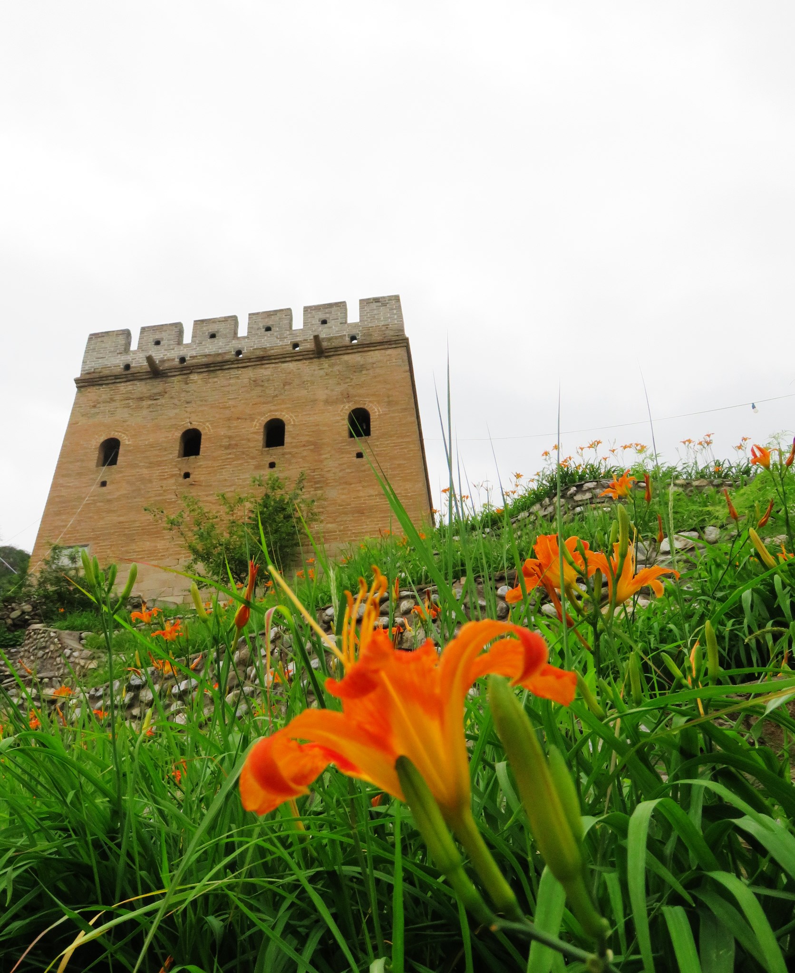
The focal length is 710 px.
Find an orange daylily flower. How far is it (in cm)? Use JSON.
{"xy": [398, 710], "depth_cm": 22.4}
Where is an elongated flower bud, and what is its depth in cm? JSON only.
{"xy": [547, 803], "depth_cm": 21.7}
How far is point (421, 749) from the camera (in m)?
0.224
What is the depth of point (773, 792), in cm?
25.3
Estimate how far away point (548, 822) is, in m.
0.217
